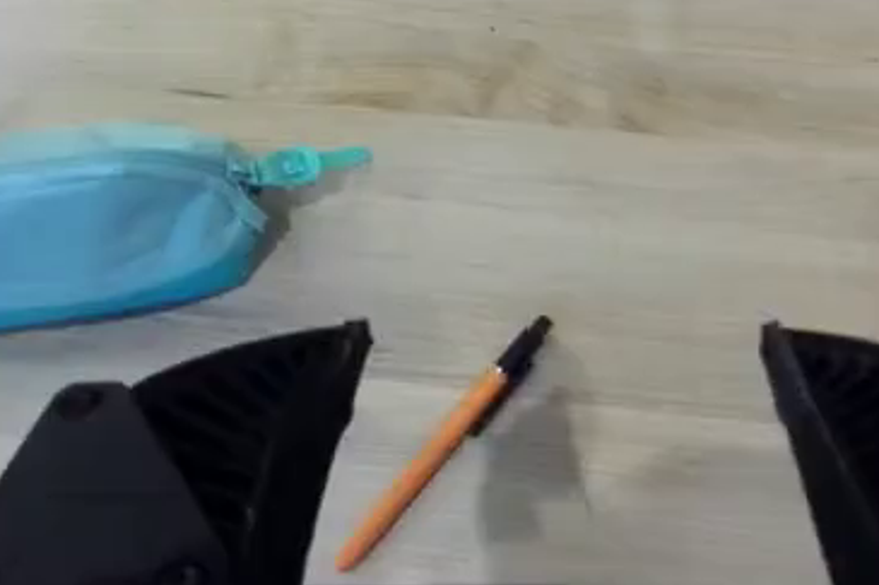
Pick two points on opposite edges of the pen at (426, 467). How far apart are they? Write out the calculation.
Actual size ≈ 14.5 cm
Edges: (343, 570), (547, 320)
Size in the image = √((547 − 343)² + (570 − 320)²) = 323 px
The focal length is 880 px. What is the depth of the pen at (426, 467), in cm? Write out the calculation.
Distance from the camera = focal length × actual size / size in the image = 880 × 14.5 / 323 = 39.5 cm
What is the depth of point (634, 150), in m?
0.440
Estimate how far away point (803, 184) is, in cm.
43.1
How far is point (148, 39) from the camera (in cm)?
46.8
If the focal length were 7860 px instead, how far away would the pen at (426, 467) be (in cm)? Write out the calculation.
Distance from the camera = focal length × actual size / size in the image = 7860 × 14.5 / 323 = 352.8 cm
